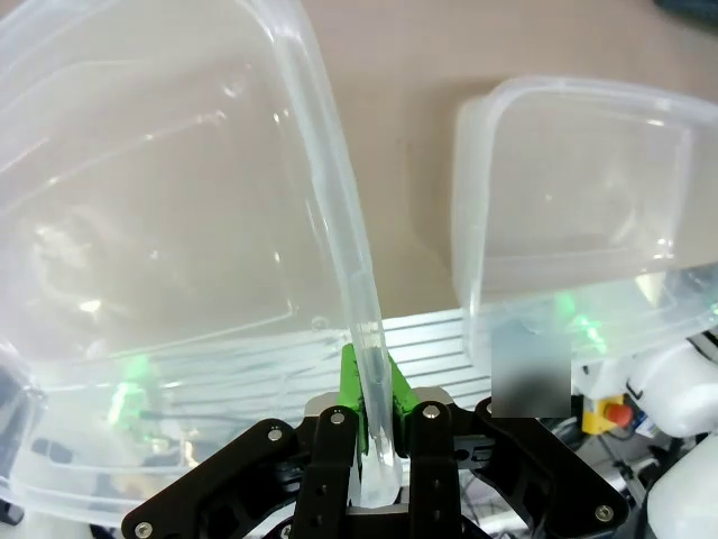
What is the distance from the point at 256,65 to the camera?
0.797 feet

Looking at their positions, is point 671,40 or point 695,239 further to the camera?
point 695,239

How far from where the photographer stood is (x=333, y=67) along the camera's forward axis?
26.0 centimetres

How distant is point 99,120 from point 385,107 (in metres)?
0.214

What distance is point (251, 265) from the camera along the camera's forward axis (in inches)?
12.25

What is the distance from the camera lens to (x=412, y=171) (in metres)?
0.302

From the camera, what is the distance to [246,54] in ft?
0.781

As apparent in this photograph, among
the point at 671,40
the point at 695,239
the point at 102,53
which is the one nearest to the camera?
the point at 102,53

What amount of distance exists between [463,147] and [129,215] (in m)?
0.266

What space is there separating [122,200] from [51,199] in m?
0.073

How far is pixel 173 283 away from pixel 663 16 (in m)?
0.519

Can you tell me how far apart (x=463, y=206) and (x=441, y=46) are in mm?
128

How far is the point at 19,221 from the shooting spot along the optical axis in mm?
264

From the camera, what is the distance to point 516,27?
255mm

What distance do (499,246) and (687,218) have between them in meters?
0.255

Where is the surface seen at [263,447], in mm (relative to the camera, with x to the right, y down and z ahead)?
(-25, 43, 95)

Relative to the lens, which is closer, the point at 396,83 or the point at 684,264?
the point at 396,83

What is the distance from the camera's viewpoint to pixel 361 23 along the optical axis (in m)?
0.246

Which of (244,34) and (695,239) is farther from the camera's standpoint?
(695,239)

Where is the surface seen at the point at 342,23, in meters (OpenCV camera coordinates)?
(-0.012, -0.178, 0.245)

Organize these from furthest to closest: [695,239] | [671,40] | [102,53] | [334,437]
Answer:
[695,239] → [671,40] → [102,53] → [334,437]

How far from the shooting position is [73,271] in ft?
0.959

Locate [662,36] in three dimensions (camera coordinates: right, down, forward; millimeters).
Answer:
(290, -231, 257)
